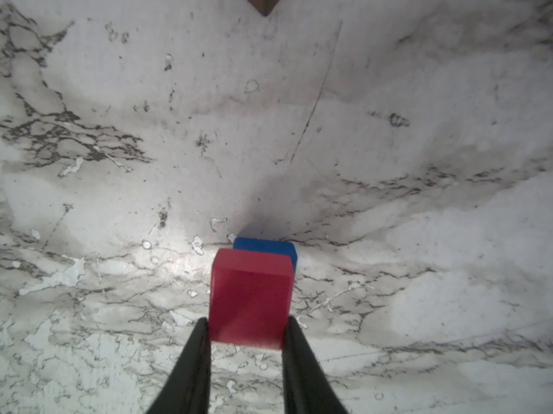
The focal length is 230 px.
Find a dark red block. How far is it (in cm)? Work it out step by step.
Position in the image: (252, 276)
Edges: (210, 293), (289, 303)
Span in the image = sqrt((289 - 210)**2 + (303 - 293)**2) = 80 px
Actual span ~ 2.9 cm
Distance = focal length * actual span / span in the image = 230 * 2.9 / 80 = 8.3 cm
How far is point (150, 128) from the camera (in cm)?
10.5
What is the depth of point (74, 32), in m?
0.095
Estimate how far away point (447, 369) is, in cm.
13.6
